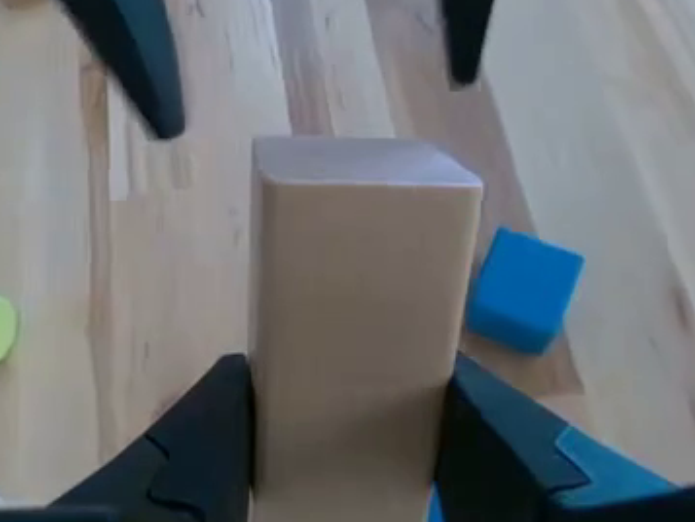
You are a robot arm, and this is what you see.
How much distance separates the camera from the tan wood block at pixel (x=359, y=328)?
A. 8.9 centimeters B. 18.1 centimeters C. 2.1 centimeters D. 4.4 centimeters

A

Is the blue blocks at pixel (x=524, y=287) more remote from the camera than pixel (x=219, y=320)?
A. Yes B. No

B

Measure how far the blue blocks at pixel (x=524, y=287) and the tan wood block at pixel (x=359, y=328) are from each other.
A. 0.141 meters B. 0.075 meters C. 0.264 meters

A

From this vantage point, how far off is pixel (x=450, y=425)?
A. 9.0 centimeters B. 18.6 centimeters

A

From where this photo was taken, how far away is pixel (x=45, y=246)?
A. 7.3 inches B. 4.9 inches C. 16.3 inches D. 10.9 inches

D

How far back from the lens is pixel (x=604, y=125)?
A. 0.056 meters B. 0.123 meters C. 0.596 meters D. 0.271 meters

D

